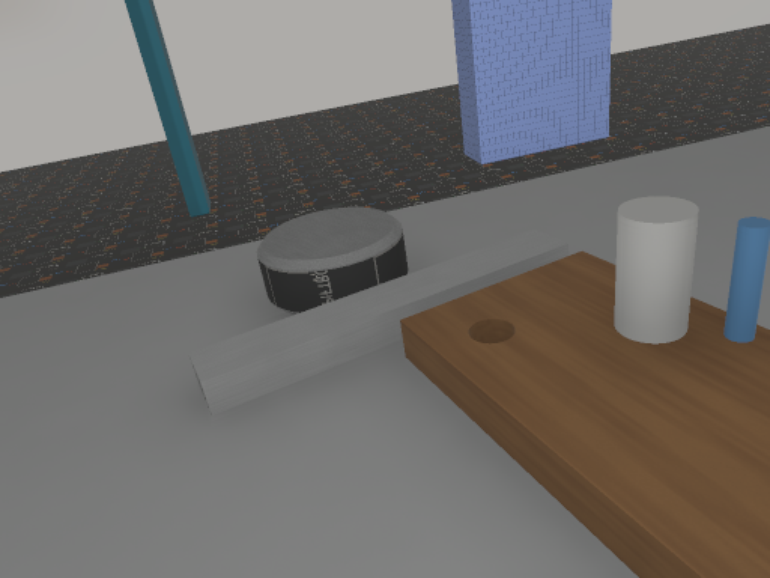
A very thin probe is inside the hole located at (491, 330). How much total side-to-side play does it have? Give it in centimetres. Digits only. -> 2.0
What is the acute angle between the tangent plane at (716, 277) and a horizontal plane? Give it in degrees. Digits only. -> 0
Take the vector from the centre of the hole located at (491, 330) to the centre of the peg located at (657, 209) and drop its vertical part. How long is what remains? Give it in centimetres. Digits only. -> 6.3
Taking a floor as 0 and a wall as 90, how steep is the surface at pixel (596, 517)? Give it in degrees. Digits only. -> 90
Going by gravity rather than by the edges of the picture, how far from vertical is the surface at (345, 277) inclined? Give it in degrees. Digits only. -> 0
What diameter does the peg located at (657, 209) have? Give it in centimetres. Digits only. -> 2.7
